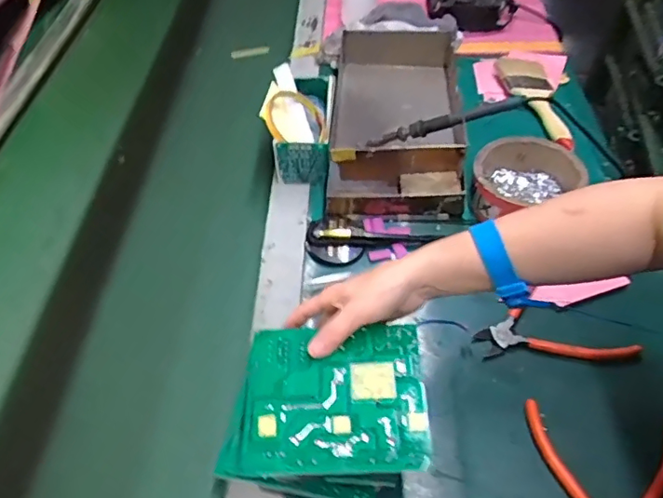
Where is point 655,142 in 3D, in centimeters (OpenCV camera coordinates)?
(61.3, -20.1, 104.7)

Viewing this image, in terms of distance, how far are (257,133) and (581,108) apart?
19.18 inches

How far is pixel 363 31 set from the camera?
33.10 inches

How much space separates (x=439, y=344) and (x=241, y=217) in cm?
27.5

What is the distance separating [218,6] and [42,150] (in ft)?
1.46

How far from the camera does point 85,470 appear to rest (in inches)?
20.30

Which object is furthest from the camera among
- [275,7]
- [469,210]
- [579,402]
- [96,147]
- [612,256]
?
[275,7]

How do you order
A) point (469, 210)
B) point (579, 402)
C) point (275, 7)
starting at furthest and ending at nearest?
point (275, 7)
point (469, 210)
point (579, 402)

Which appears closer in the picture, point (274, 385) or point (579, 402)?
point (274, 385)

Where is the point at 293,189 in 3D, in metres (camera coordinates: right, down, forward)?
(-0.048, -0.075, 0.694)

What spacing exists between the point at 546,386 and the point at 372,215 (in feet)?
0.86

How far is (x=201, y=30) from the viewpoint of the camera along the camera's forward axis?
922 millimetres

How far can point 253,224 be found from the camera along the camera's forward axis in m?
0.65

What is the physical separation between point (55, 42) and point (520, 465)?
3.105 feet

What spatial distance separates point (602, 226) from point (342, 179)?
0.34 meters

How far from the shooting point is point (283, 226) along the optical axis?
2.136ft

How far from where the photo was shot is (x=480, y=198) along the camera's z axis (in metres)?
0.63

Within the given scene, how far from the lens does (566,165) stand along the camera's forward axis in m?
0.66

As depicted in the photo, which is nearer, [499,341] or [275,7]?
[499,341]

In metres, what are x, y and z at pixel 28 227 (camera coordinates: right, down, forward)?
(-0.376, -0.027, 0.682)

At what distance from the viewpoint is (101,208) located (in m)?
0.69

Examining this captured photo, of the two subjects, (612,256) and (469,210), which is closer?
(612,256)

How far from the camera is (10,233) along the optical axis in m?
0.68
